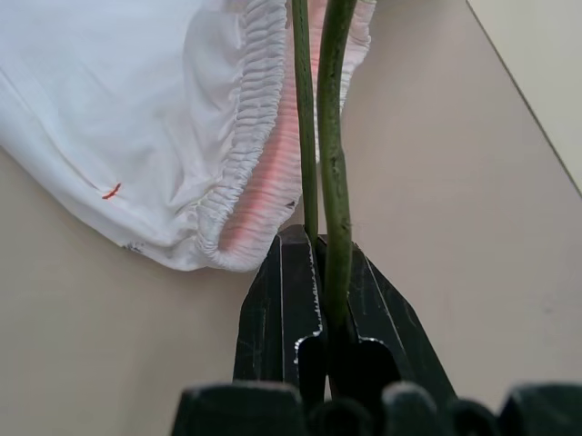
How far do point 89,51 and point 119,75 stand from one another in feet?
0.06

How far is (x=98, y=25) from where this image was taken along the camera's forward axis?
0.562 ft

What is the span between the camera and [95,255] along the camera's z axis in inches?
5.48

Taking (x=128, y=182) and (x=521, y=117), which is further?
(x=521, y=117)

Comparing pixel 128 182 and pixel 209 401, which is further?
pixel 128 182

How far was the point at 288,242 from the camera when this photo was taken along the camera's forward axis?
0.07 metres

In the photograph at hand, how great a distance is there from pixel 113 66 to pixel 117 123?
0.03 metres

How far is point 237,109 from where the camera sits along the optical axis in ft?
0.38

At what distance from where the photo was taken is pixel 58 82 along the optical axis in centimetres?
15.5

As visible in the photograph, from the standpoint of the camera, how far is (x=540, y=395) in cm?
4.6

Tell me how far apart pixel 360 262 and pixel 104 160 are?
0.12 metres

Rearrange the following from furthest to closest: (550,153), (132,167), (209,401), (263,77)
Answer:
(550,153) → (132,167) → (263,77) → (209,401)

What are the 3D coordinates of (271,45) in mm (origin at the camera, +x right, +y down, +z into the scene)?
(-4, -50, 104)

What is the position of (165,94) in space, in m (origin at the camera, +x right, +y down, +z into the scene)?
(-0.054, -0.055, 0.161)

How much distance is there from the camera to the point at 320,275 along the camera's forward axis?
0.07 meters

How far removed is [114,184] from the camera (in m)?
0.14

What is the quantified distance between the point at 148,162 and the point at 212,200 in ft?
0.16

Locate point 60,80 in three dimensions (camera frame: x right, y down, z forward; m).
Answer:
(-0.099, -0.060, 0.156)

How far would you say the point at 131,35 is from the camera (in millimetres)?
173

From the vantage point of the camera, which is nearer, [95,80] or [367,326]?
[367,326]

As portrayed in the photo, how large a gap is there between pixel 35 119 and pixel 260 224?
10.7cm

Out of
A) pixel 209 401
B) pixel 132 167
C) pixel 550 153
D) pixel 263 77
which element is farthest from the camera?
pixel 550 153

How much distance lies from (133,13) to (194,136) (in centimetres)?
8.2
